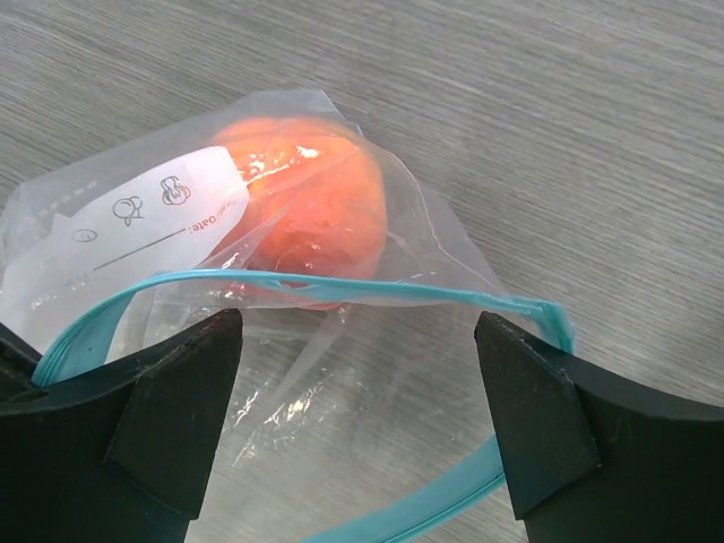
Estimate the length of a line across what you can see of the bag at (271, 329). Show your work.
Real span: about 25.1 cm
Edges: (86, 159), (464, 506)
Apparent span = sqrt((464 - 86)^2 + (506 - 159)^2) = 513 px
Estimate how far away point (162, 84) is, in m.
0.231
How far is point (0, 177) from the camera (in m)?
0.238
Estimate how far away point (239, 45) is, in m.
0.228
